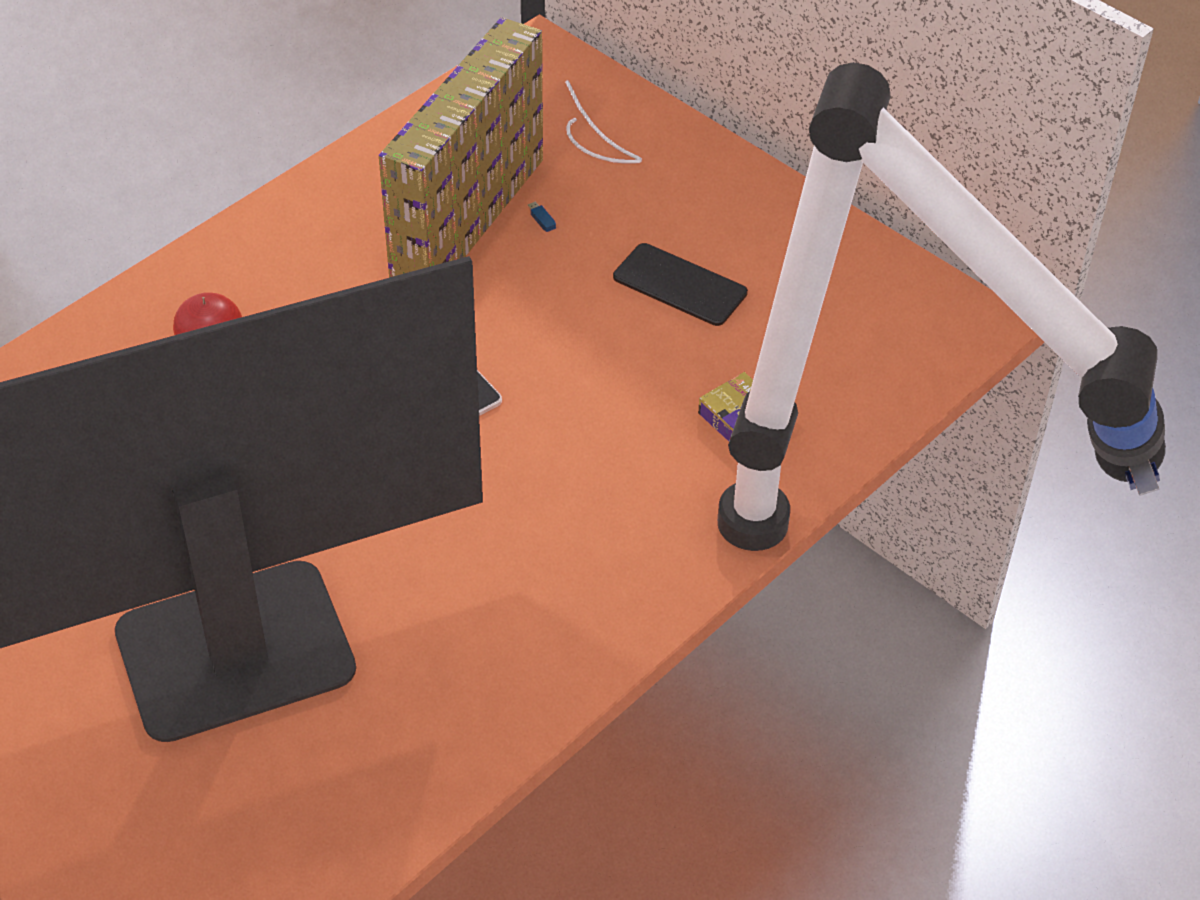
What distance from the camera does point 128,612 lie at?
212.2 cm

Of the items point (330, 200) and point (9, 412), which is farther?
point (330, 200)

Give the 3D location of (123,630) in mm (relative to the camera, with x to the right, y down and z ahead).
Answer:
(-491, 186, 2107)

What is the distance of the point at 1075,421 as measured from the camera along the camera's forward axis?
3.175m

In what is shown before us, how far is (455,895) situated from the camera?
2619mm

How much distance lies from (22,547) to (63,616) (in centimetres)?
11.5

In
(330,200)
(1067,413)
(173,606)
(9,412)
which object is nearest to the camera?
(9,412)

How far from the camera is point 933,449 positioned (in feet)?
9.071

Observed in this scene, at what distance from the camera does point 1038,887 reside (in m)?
2.640

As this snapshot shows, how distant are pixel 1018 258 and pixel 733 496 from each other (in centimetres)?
55.7

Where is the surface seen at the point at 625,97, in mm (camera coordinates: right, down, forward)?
(34, -465, 2699)

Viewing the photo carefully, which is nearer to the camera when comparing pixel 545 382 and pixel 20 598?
pixel 20 598

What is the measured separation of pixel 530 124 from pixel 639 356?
0.353 m

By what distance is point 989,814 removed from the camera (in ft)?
8.891

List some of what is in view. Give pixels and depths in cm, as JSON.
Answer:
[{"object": "phone", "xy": [680, 284], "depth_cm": 245.7}]

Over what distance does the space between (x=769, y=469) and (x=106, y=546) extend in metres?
0.667

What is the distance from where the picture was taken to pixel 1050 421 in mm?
3174

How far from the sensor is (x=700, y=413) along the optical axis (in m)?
2.325
